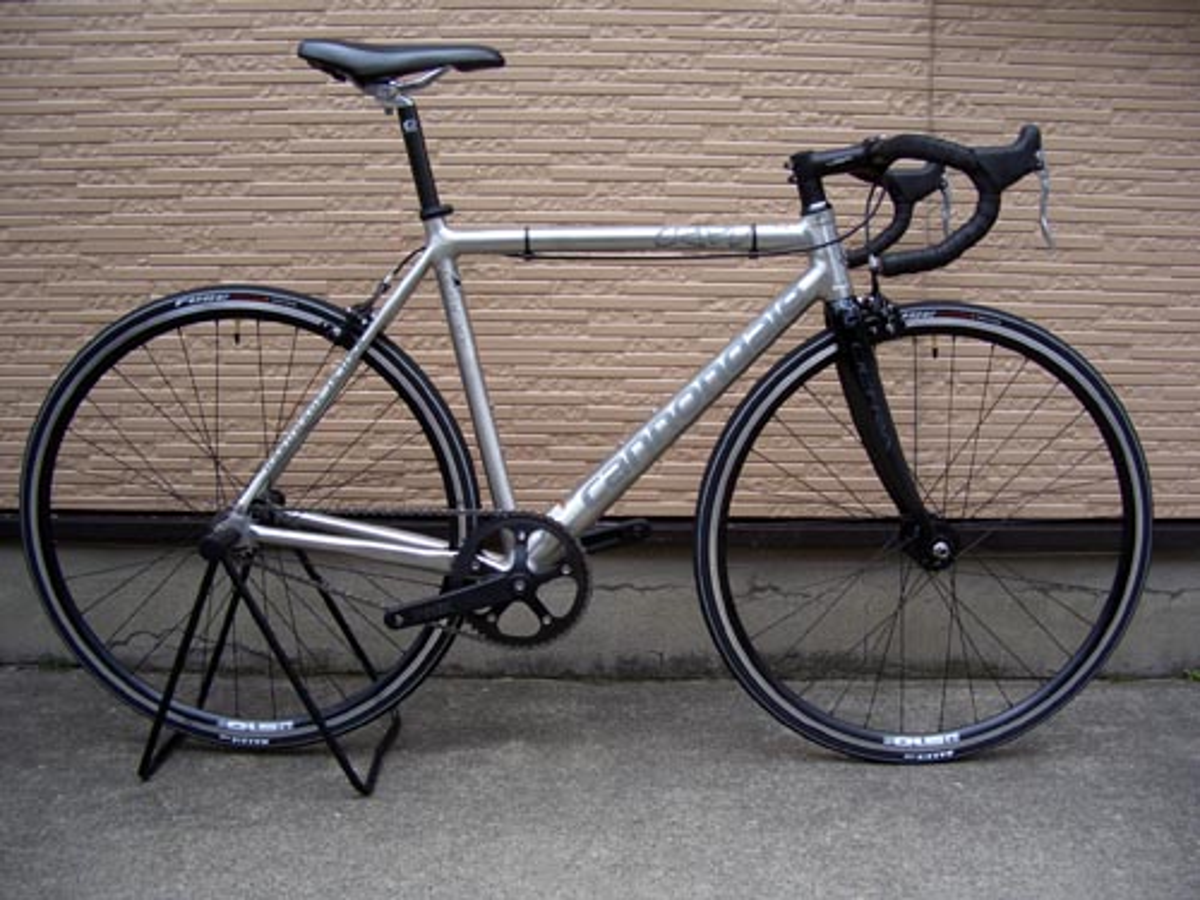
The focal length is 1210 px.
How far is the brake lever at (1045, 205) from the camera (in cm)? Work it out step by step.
Opposite edges: (1042, 150), (1047, 248)
Physical size ~ 11.7 cm
Size in pixels = sqrt((1047 - 1042)**2 + (248 - 150)**2) = 98 px
Distance from the camera = focal length * physical size / size in pixels = 1210 * 11.7 / 98 = 144.5 cm
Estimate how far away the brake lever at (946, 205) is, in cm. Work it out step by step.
Opposite edges: (944, 171), (944, 239)
Physical size ~ 10.3 cm
Size in pixels = 239 - 171 = 68 px
Distance from the camera = focal length * physical size / size in pixels = 1210 * 10.3 / 68 = 183.3 cm
